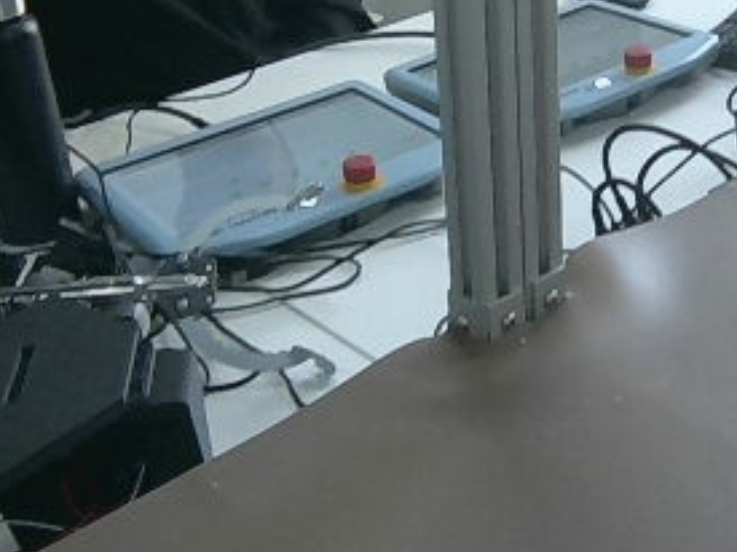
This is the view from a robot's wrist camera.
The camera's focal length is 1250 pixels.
**Can you estimate how far the surface at (17, 33) is from the surface at (357, 127)? A rough figure will do.**
0.31 m

**Can you estimate how far the surface at (103, 178) is from the surface at (306, 108)? A rough figure will do.**
0.21 m

**Can you estimate how far the surface at (269, 296) is from the surface at (344, 320)? A rough figure will do.**
0.07 m

**distance camera the surface at (344, 320)
A rough figure will do.**
0.93 m

**I need to know which is nearer the camera, the surface at (269, 296) or the surface at (357, 127).**
The surface at (269, 296)

**Depth-wise, how much farther is the surface at (306, 108) than the surface at (17, 33)? A rough figure will do.**
0.20 m

**More than 0.76 m between the camera and the surface at (103, 178)? Answer yes or no.**
Yes

**Quick one: depth of the surface at (36, 229)? A rough figure will do.**
1.08 m

